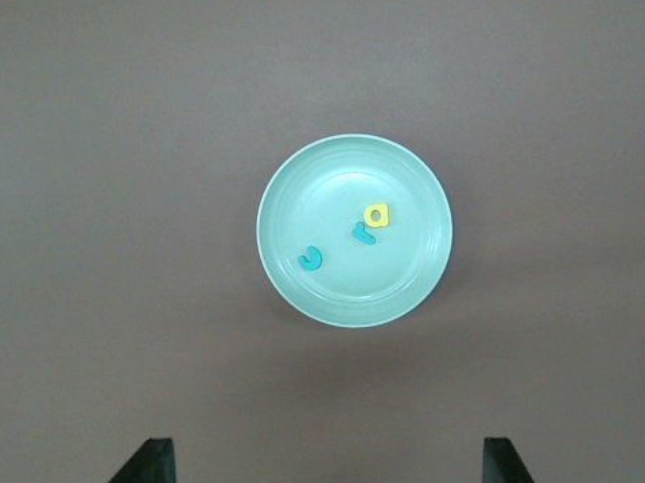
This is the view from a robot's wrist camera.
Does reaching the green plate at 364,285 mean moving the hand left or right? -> right
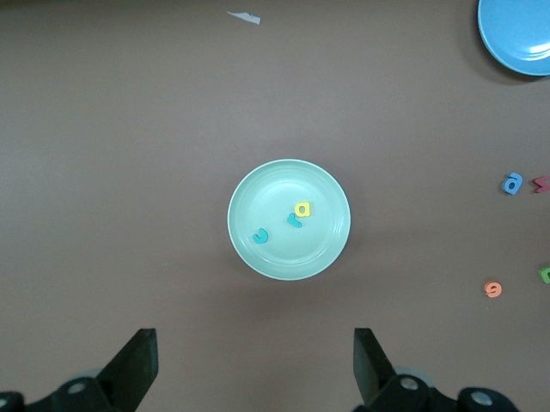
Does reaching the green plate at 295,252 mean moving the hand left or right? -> right
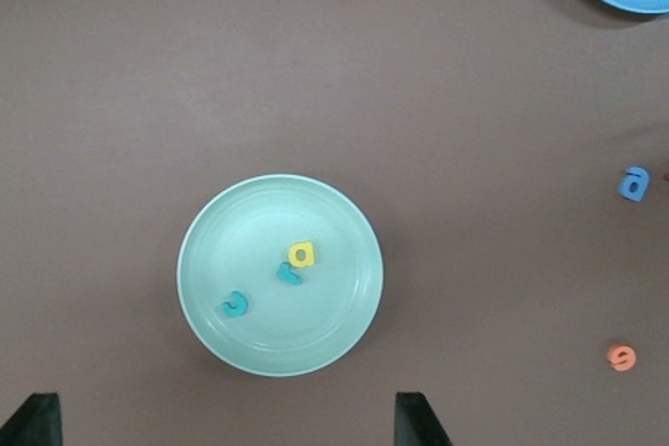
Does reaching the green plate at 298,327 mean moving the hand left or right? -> right
